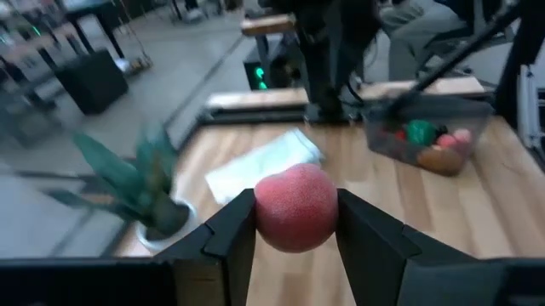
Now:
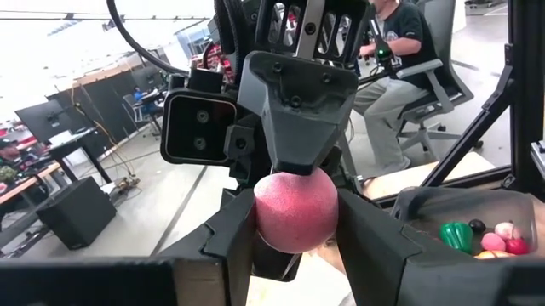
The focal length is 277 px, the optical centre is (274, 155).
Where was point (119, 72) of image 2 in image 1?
out of view
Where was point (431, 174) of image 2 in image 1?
[420, 82]
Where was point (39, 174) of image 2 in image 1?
[55, 34]
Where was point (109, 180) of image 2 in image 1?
[122, 55]
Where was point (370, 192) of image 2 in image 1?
[363, 92]
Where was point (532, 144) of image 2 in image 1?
[522, 66]
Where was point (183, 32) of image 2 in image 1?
out of view
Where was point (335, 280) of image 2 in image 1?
[308, 149]
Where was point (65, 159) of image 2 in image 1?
[80, 25]
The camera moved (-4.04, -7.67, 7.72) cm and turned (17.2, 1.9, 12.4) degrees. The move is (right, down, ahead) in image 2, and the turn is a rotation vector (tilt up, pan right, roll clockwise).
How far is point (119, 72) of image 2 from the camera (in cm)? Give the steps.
Match in image 1: out of view, so can't triangulate
Depth by eye ≈ 554.7 cm
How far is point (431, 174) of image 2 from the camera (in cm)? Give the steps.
Match in image 1: (420, 82)
Lens distortion: small
With the camera's turn undone = (420, 82) rotated by (-17.2, -1.9, -12.4) degrees = (393, 140)
Disparity in x = 393 − 431 = -38 px
Pixels from centre = 393 − 274 = 119 px
Depth = (focal length × move right − pixels from centre × move ahead) ÷ disparity = (277 × (-4.04) − 119 × 7.72) ÷ (-38) = (-1119.08 − 918.68) ÷ (-38) = -2037.76 ÷ (-38) = 53.6 cm
